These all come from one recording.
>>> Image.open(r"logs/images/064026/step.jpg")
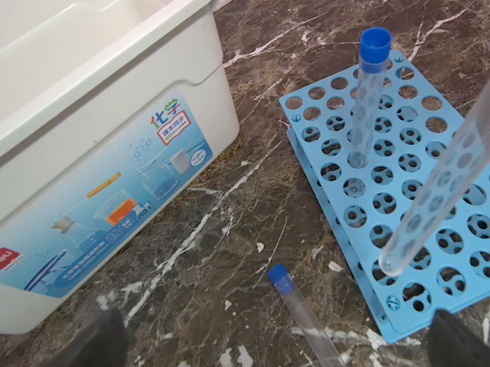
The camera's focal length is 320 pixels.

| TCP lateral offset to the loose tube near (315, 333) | 3 cm right |
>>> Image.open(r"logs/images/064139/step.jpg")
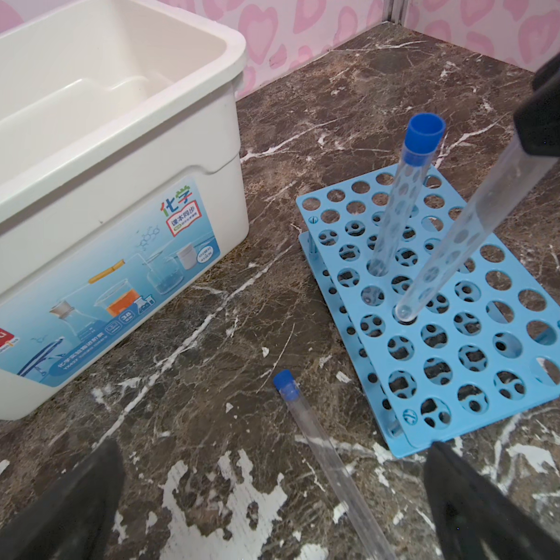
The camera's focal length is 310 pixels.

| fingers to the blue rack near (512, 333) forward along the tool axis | 10 cm |
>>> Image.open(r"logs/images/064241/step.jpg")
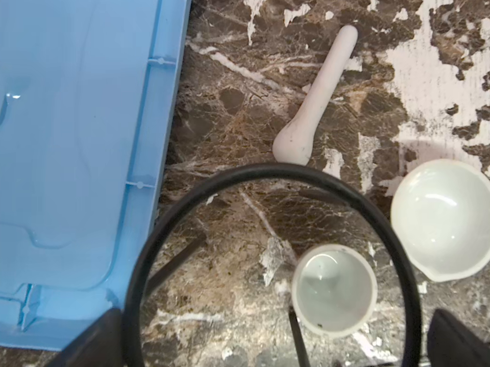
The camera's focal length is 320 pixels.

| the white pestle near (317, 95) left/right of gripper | right |
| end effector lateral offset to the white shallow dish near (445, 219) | 11 cm right |
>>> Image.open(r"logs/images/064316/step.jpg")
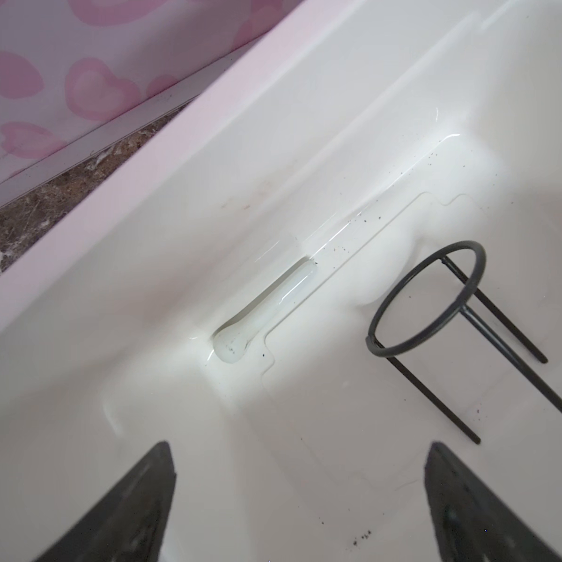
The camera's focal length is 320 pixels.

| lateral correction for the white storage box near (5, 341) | left |
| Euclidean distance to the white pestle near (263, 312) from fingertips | 16 cm |
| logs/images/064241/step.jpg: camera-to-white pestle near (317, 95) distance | 20 cm |
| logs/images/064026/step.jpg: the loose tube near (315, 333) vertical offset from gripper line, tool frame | 14 cm down |
